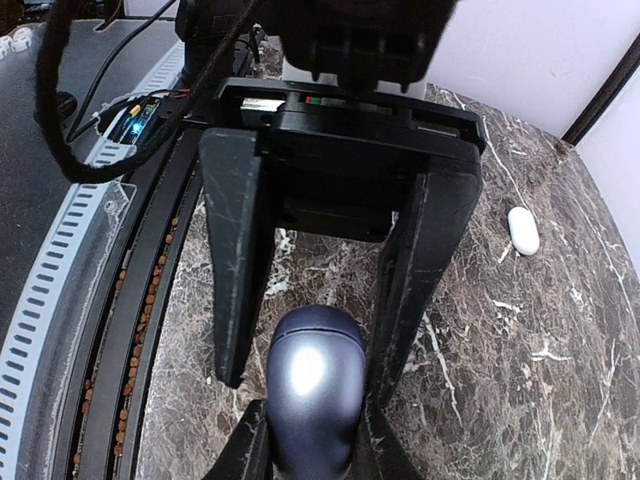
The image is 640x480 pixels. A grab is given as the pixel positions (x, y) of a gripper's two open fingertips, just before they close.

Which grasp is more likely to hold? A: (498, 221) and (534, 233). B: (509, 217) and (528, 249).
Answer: A

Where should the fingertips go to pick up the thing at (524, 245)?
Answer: [[505, 205], [533, 263]]

